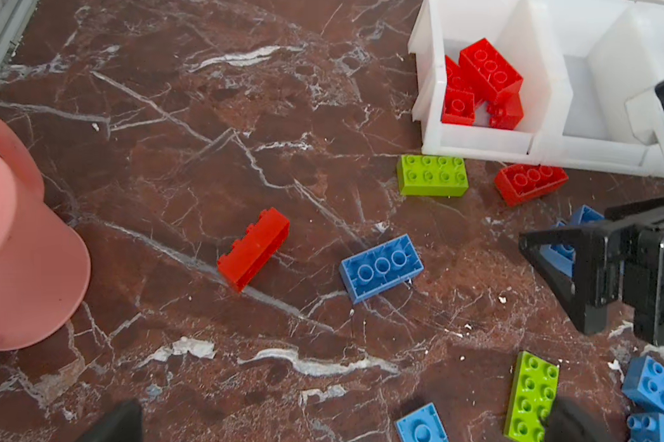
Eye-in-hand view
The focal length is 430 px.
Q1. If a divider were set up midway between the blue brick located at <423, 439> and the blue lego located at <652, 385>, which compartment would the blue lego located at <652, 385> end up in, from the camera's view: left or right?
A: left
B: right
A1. B

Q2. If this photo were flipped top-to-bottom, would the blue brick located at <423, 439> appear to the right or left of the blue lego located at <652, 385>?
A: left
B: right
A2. A

